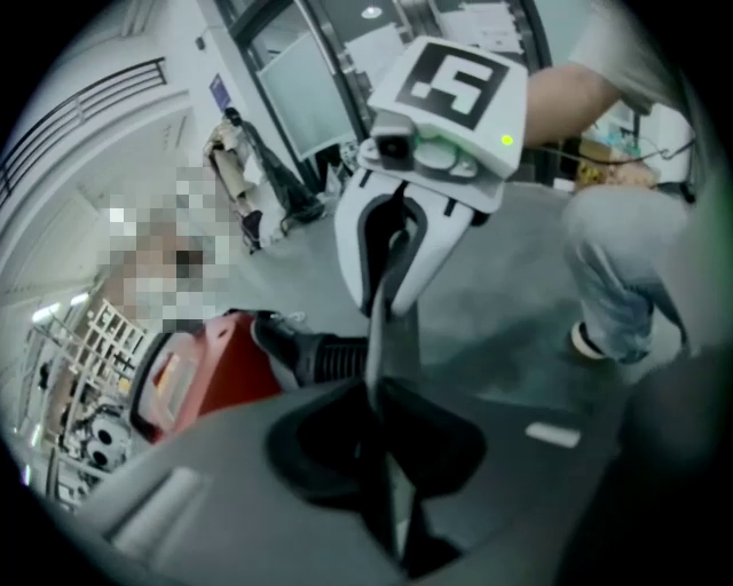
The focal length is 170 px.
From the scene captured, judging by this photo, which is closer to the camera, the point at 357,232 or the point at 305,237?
the point at 357,232

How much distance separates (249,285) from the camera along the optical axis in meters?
1.19

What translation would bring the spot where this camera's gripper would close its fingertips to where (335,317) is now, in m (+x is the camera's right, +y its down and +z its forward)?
(-0.139, 0.048, 0.569)

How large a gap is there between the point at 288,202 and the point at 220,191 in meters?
1.02

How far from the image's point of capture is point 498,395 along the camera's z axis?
1.095 feet

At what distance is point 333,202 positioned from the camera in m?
1.44

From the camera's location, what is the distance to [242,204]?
171.2cm

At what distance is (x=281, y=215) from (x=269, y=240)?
0.31 m

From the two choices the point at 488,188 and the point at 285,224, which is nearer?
the point at 488,188

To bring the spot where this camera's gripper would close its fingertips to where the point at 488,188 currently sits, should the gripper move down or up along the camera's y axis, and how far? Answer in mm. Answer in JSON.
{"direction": "up", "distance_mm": 127}

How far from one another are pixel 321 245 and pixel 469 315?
3.460 feet

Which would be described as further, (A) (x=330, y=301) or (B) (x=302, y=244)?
(B) (x=302, y=244)

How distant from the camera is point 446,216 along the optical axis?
4.38 inches

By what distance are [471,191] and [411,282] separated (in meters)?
0.08

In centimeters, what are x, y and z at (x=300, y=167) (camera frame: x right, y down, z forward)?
(-81.5, -152.4, 175.5)

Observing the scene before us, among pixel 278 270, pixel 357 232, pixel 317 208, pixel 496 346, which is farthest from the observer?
pixel 317 208

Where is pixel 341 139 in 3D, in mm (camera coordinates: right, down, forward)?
(-276, -1652, 1482)

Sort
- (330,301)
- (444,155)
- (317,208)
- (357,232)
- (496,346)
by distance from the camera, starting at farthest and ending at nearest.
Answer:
(317,208) → (330,301) → (496,346) → (357,232) → (444,155)

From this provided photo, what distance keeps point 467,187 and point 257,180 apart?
206.1 centimetres

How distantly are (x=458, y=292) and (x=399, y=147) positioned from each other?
1.884ft

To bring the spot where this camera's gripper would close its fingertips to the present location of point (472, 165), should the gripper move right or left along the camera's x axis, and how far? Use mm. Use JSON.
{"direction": "right", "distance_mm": 63}

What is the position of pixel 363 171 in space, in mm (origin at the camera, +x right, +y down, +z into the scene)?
(-3, -101, 126)

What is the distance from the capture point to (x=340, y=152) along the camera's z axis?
196.6 cm

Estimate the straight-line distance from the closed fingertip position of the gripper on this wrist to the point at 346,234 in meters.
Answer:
0.11

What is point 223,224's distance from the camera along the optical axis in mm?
2180

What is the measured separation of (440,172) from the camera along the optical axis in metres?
0.10

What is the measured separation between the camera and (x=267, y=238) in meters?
1.71
